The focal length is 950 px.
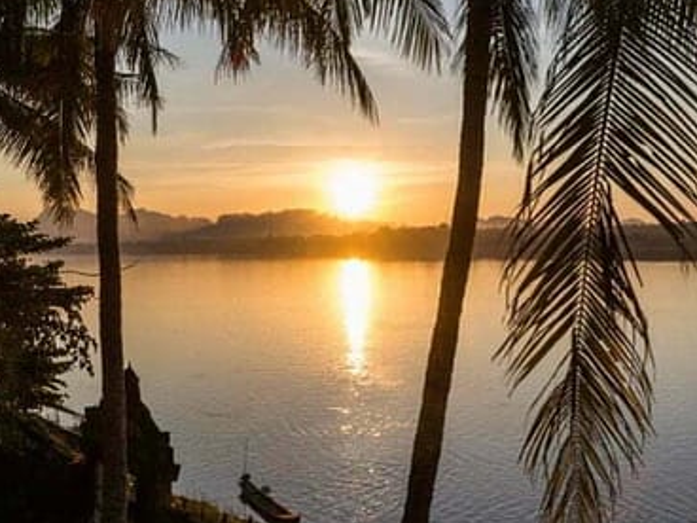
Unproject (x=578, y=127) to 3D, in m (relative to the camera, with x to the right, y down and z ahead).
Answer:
(1.16, -0.67, 4.70)

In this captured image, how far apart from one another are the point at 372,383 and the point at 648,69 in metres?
59.9

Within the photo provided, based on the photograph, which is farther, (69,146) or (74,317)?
(74,317)

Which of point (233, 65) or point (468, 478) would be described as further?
point (468, 478)

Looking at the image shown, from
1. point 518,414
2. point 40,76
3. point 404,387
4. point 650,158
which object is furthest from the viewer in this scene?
point 404,387

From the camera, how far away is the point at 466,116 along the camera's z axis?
25.5 feet

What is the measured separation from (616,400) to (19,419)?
14627 mm

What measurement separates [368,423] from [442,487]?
566 inches

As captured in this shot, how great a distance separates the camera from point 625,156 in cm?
454

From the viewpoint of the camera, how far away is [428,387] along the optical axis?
7858 mm

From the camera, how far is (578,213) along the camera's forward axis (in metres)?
4.67

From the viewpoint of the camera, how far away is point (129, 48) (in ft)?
41.4

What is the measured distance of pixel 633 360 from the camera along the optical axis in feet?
15.7

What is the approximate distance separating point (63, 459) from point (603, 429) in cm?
1516

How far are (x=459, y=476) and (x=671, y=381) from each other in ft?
83.7

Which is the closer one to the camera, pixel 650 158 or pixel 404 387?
pixel 650 158

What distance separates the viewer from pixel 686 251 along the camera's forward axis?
14.2ft

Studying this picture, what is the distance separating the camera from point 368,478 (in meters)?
38.8

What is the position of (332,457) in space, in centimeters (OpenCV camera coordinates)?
(-69, 878, 4260)

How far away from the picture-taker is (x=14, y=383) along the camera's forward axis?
604 inches

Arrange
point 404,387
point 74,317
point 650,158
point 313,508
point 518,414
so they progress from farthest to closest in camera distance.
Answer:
point 404,387 > point 518,414 > point 313,508 > point 74,317 > point 650,158

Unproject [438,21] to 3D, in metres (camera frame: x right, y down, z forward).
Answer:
(1.02, -2.68, 10.68)

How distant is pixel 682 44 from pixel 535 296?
1.47 metres
